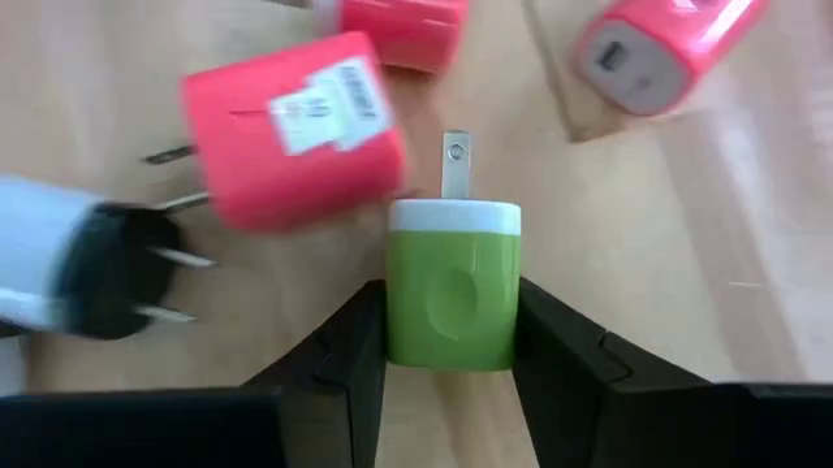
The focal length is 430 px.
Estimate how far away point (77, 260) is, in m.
0.089
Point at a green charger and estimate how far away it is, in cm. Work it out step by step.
Location: (456, 234)
Endpoints: (388, 248), (520, 252)
Size in the image = sqrt((520 - 388)**2 + (252 - 248)**2) = 132 px
Real size ~ 2.9 cm
Depth = focal length * real size / size in the image = 430 * 2.9 / 132 = 9.4 cm
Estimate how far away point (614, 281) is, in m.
0.128
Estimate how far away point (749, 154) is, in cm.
13.3
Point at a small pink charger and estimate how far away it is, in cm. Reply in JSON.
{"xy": [655, 40], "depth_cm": 9.6}
